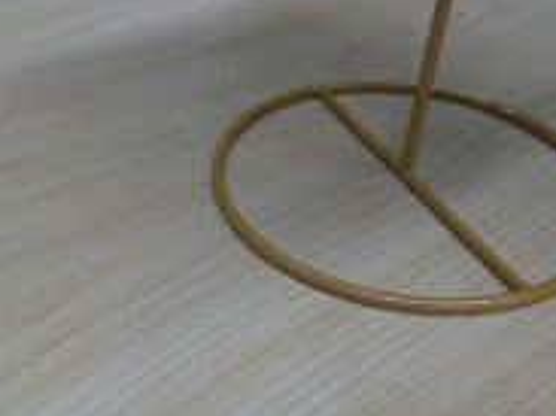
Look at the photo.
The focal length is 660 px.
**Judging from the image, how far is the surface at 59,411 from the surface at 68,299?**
4.7 cm

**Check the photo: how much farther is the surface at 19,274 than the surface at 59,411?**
4.4 cm

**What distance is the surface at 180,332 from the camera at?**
21.0 cm

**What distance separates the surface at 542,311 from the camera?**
22.9 cm

